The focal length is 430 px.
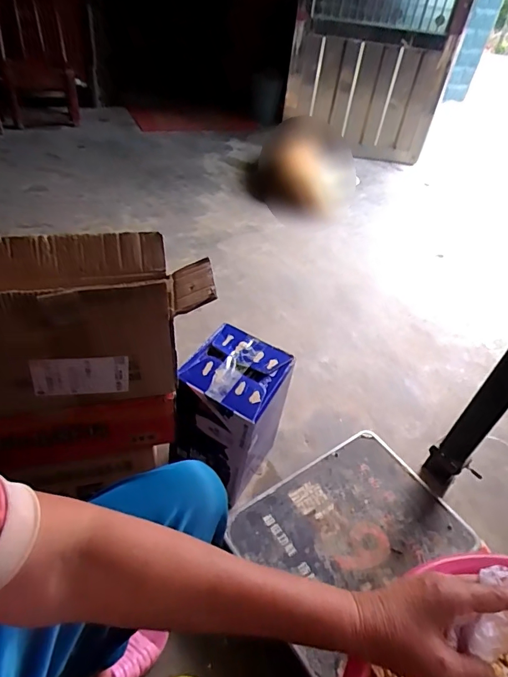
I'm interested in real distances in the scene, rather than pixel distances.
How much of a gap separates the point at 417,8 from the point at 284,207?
42.52 inches

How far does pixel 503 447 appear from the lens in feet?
3.690

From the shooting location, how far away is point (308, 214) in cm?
212.8

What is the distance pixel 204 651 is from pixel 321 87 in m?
2.512

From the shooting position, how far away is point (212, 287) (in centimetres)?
63.0

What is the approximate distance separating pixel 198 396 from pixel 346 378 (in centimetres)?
61.4

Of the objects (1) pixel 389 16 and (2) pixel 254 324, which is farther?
(1) pixel 389 16

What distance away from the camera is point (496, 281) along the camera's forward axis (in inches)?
69.85

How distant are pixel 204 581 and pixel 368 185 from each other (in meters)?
2.327

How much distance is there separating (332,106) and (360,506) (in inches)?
90.27

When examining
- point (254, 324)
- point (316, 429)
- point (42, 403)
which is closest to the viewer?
point (42, 403)

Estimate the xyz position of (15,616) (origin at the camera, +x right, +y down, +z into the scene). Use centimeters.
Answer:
(-15.8, 18.4, 28.7)

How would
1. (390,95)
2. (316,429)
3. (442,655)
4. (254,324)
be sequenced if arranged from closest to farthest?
1. (442,655)
2. (316,429)
3. (254,324)
4. (390,95)

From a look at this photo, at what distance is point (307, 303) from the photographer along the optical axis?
4.893 ft

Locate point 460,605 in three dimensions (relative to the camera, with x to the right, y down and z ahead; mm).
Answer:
(157, 203, 330)

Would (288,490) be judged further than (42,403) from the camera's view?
Yes

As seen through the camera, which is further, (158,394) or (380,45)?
(380,45)

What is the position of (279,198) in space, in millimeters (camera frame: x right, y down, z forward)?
(129, -702, 2177)

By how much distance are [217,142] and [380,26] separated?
103.3 cm

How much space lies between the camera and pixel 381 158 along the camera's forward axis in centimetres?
254.3

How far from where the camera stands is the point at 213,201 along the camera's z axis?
81.00 inches

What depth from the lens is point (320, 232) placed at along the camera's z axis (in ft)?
6.199

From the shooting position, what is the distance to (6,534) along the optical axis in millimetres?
263
